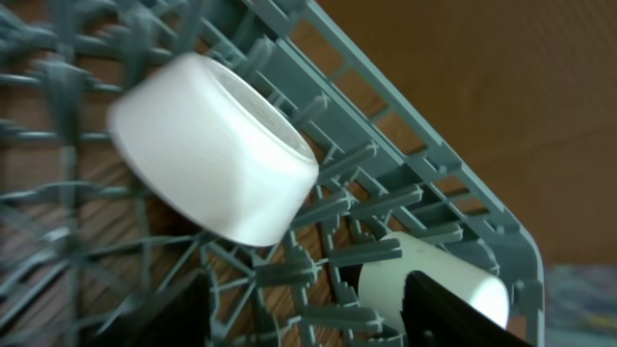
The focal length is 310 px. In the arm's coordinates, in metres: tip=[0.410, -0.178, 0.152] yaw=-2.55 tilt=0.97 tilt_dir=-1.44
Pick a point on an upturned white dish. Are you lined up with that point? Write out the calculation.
Upturned white dish: at (212, 154)
Where the gripper would land, going straight down: (184, 295)
Gap right in the image ≈ -0.021 m, after correcting for the viewing angle (in raw pixels, the point is right of the landing spot)
Gap up in the image ≈ 0.059 m
Image right, in the arm's axes = (cos(yaw), sin(yaw)) = (cos(-2.55), sin(-2.55)) = (-0.830, -0.558)
Image up, in the arm's axes = (-sin(yaw), cos(yaw)) = (0.558, -0.830)
Move = gap right · image right + gap up · image up = -0.021 · (-0.830, -0.558) + 0.059 · (0.558, -0.830) = (0.050, -0.037) m
Goal = tip + move = (0.410, -0.178) + (0.050, -0.037) = (0.460, -0.215) m
Length of the move = √(0.050² + (-0.037)²) = 0.062 m
Lined up (within 0.02 m)? 0.062 ≥ 0.02, so no
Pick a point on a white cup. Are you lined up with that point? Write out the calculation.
White cup: at (443, 265)
Where the gripper would land, going straight down: (184, 295)
Gap right in the image ≈ 0.152 m
Gap up in the image ≈ 0.022 m
Image right, in the arm's axes = (cos(yaw), sin(yaw)) = (cos(-2.55), sin(-2.55)) = (-0.830, -0.558)
Image up, in the arm's axes = (-sin(yaw), cos(yaw)) = (0.558, -0.830)
Move = gap right · image right + gap up · image up = 0.152 · (-0.830, -0.558) + 0.022 · (0.558, -0.830) = (-0.114, -0.103) m
Goal = tip + move = (0.410, -0.178) + (-0.114, -0.103) = (0.296, -0.281) m
Length of the move = √((-0.114)² + (-0.103)²) = 0.154 m
Lined up (within 0.02 m)? 0.154 ≥ 0.02, so no
